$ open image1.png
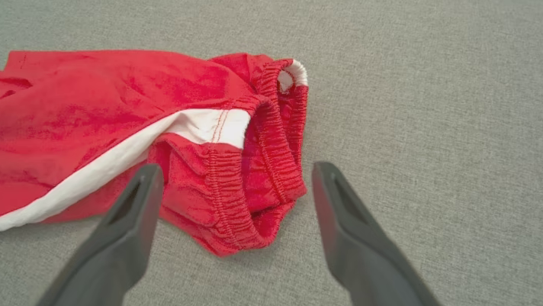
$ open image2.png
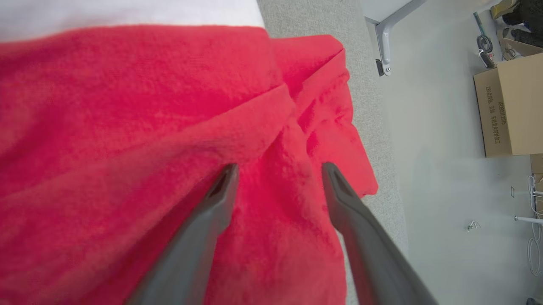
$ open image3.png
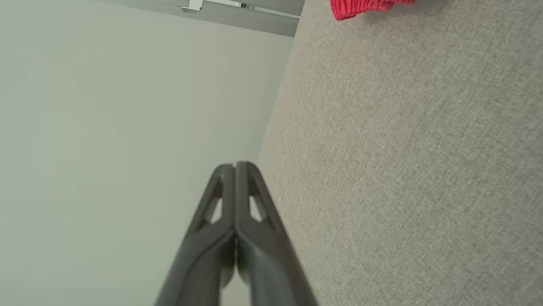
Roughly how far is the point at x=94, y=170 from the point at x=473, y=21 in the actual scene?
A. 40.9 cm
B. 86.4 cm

B

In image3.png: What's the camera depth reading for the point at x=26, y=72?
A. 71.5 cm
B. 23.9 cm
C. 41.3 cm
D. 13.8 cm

A

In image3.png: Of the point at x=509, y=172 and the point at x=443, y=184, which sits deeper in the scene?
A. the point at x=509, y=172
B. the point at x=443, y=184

B

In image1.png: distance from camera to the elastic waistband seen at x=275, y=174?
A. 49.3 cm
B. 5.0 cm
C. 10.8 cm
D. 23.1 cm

D

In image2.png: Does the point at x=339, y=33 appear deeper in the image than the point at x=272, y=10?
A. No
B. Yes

B

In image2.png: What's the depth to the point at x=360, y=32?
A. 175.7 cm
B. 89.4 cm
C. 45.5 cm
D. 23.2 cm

D

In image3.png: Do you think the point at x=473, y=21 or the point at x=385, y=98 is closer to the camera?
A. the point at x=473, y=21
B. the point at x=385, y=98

A

